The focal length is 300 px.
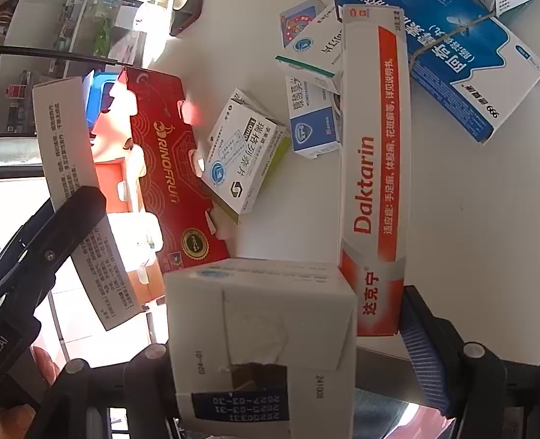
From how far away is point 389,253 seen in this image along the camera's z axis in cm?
10.4

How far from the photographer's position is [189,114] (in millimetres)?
388

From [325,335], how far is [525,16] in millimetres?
245

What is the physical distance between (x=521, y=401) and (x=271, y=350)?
0.244ft

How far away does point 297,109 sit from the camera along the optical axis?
230mm

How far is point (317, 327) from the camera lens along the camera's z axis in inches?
2.57

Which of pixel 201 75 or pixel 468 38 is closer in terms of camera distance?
pixel 468 38

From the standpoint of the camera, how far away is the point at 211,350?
6.8 cm

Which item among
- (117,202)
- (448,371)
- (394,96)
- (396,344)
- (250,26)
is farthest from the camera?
(117,202)

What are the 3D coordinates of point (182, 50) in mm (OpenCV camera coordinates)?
(-145, -256, 398)

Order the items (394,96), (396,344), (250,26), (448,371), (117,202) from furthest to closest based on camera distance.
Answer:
(117,202) > (250,26) > (396,344) > (394,96) > (448,371)

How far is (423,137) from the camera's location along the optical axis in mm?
193

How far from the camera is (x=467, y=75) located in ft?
0.402

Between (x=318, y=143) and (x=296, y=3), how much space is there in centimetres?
16.9

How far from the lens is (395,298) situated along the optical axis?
0.342 feet

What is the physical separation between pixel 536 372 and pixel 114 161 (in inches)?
24.84

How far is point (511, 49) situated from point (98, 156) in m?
0.610

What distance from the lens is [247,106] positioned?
0.879 ft

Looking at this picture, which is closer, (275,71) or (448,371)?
(448,371)

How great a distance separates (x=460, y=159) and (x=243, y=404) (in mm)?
200

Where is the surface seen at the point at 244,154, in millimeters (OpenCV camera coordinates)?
(-23, -58, 265)

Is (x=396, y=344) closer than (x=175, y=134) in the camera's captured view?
Yes

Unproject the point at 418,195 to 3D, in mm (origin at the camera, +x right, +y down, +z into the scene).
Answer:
(110, -18, 202)
